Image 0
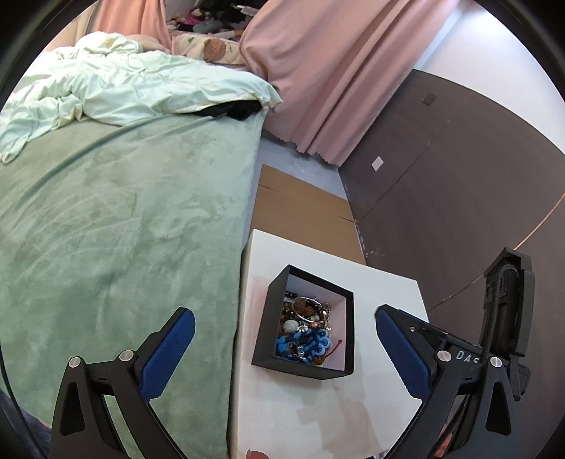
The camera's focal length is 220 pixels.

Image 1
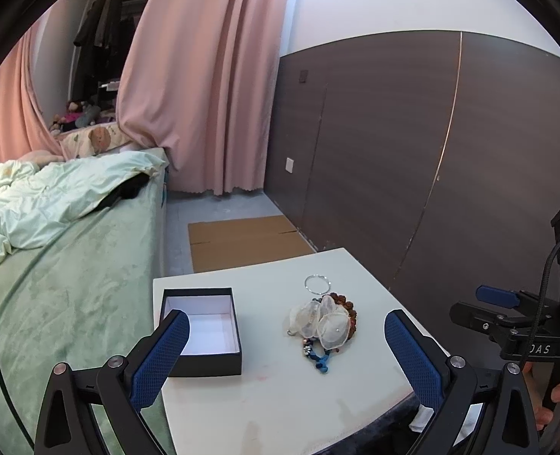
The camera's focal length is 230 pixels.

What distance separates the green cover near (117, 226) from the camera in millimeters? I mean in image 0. 232
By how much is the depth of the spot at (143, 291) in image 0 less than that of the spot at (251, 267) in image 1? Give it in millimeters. 256
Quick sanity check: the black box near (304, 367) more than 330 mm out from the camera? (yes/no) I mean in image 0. no
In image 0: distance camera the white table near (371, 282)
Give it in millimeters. 406
